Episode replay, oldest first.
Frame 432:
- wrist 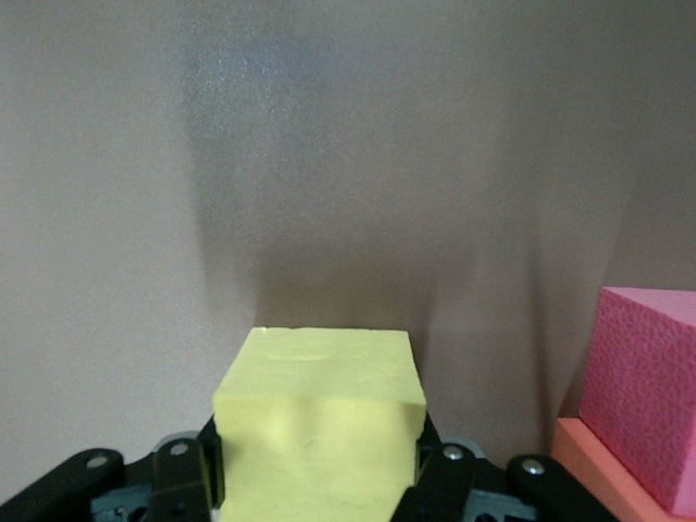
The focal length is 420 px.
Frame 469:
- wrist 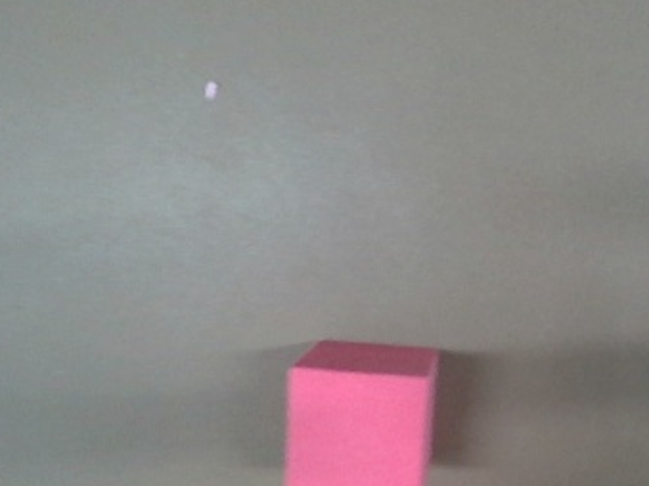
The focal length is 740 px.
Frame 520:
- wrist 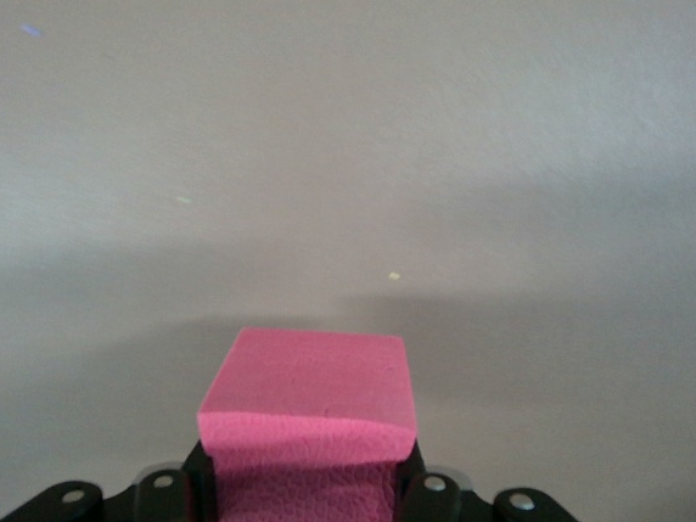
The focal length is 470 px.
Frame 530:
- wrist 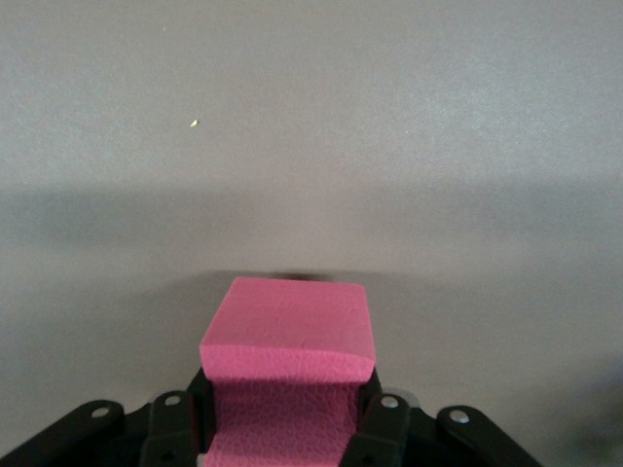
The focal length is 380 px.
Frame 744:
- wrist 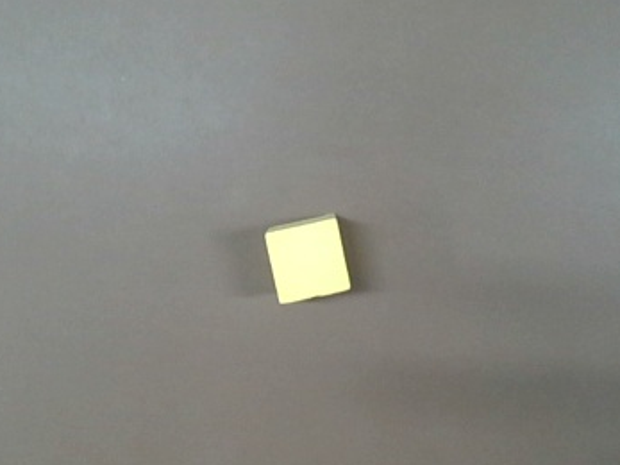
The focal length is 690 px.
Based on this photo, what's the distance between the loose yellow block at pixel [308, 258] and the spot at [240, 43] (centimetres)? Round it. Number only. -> 20
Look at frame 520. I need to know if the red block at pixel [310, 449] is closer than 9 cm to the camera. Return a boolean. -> false
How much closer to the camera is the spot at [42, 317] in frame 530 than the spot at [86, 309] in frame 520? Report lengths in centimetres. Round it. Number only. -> 5
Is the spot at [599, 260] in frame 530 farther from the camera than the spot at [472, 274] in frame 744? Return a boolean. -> false
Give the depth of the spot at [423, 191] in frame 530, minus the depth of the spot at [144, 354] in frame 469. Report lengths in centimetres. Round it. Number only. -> -19
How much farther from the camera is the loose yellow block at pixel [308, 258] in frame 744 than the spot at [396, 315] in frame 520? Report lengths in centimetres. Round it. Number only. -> 29
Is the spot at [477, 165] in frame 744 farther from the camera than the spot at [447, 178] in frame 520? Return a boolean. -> true
